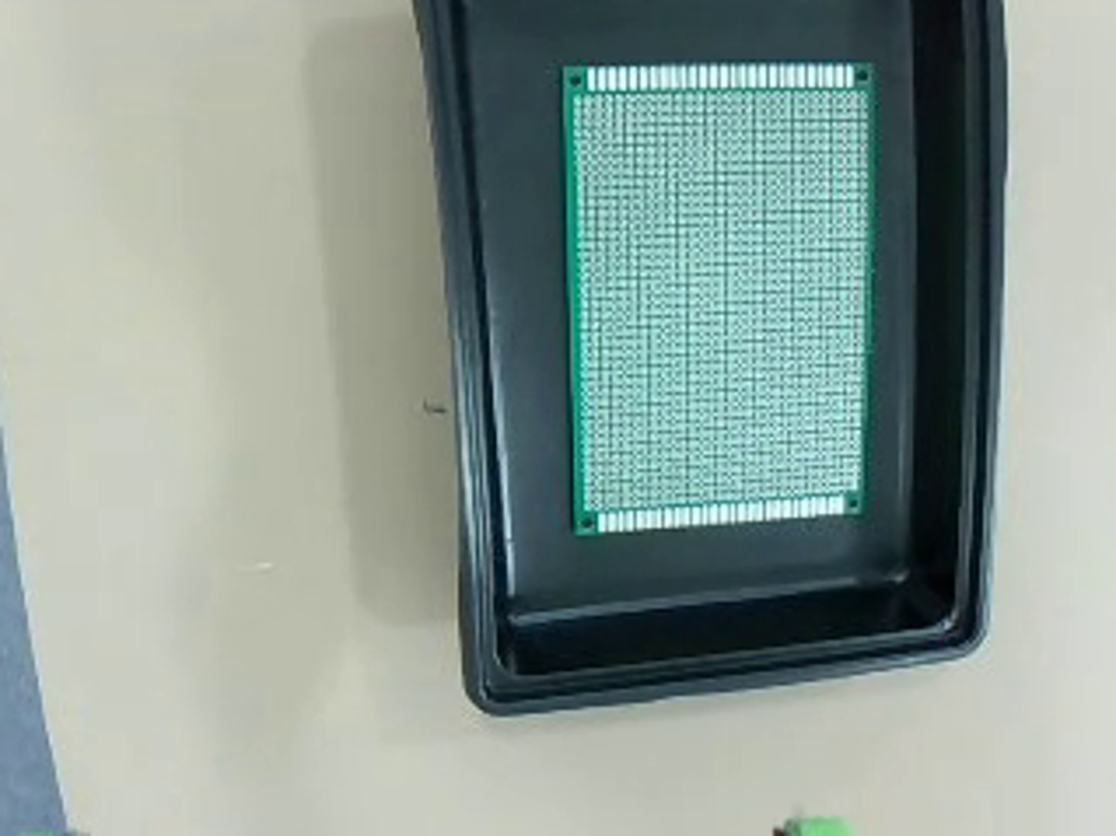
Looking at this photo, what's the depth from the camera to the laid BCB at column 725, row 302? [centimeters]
The laid BCB at column 725, row 302 lies at roughly 31.2 cm from the camera.
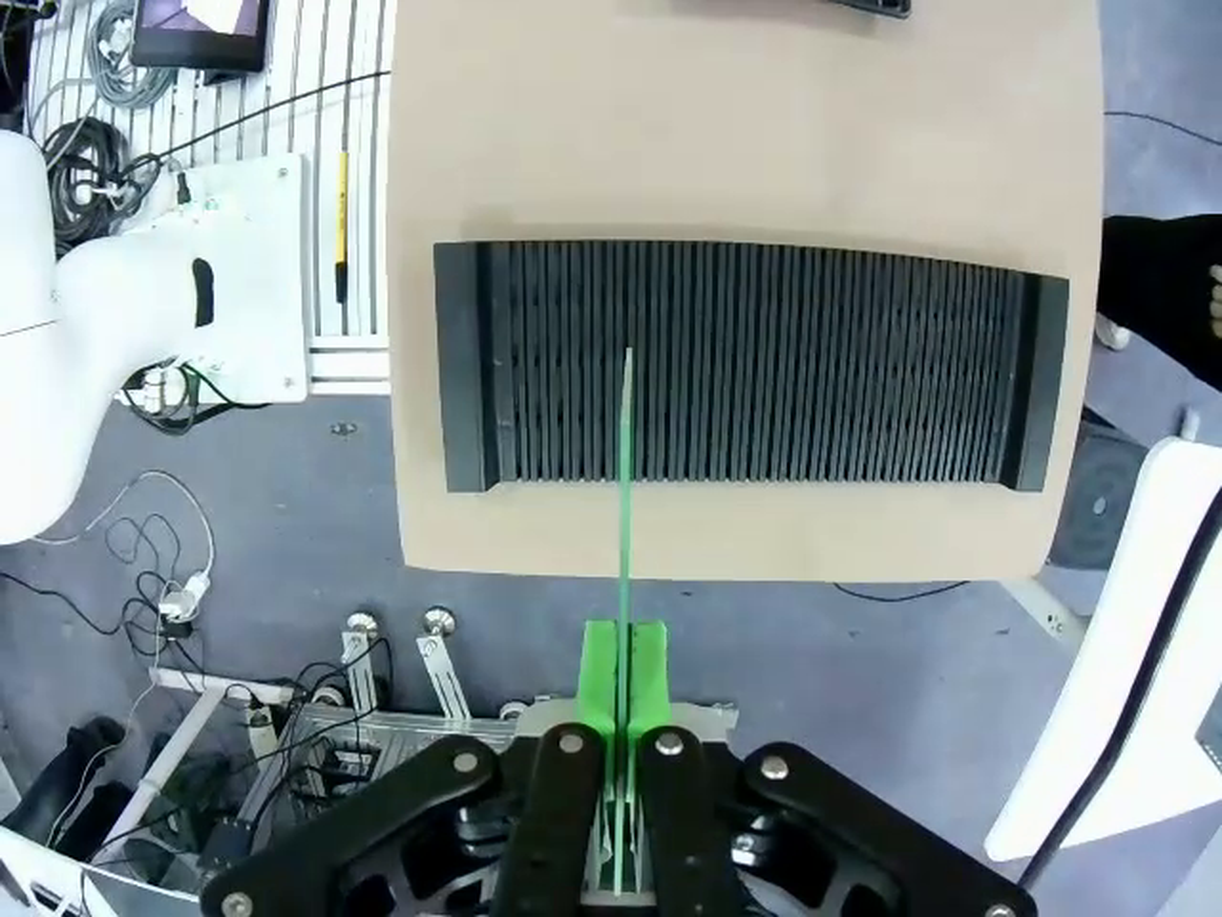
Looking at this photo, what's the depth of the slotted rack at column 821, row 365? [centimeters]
The slotted rack at column 821, row 365 lies at roughly 48.7 cm from the camera.
